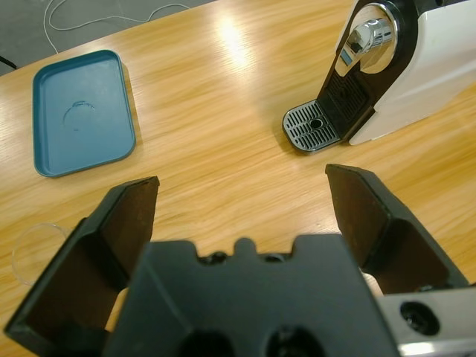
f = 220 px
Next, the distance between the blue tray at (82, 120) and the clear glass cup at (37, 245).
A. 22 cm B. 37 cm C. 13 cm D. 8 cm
A.
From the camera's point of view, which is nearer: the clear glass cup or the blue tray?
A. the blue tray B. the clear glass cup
B.
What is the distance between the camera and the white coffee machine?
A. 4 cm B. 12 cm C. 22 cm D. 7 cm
C.
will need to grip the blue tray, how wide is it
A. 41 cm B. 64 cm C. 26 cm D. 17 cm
D.
